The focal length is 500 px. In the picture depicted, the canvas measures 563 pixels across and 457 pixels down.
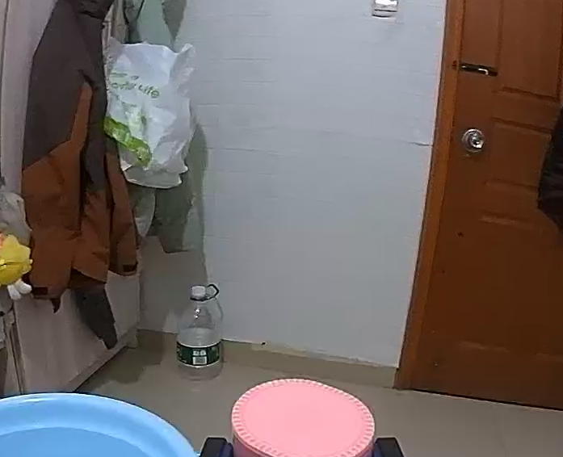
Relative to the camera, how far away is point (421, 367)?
65.98 inches

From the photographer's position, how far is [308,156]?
1.639 metres

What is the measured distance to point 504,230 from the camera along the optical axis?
60.06 inches

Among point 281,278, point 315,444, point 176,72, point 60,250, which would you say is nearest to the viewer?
point 315,444

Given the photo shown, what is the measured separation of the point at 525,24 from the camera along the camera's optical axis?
4.536 feet

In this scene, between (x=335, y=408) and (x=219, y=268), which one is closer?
(x=335, y=408)

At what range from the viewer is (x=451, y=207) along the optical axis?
5.103 feet

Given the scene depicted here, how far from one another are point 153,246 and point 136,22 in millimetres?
832

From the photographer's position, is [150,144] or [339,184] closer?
[150,144]

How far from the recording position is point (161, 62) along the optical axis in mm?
1231

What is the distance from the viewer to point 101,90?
1092 mm

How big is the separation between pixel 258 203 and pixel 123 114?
0.652 meters

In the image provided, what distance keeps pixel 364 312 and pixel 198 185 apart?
0.739 m

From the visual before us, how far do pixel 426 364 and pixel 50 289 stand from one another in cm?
126.9

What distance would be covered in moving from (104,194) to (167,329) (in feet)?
2.869

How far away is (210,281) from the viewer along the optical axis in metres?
1.803

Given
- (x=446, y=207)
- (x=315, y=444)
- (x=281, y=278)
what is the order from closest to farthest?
(x=315, y=444) < (x=446, y=207) < (x=281, y=278)

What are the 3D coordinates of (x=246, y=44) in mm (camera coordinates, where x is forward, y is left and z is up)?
(1603, 119, 630)

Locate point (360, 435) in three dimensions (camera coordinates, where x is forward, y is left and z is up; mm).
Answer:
(105, -18, -47)

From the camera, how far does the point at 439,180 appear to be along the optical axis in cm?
155.0

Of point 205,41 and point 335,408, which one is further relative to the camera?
point 205,41

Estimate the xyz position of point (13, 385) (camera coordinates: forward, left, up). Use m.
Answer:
(1.140, 0.727, -0.390)

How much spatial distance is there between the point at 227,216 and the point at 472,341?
38.24 inches
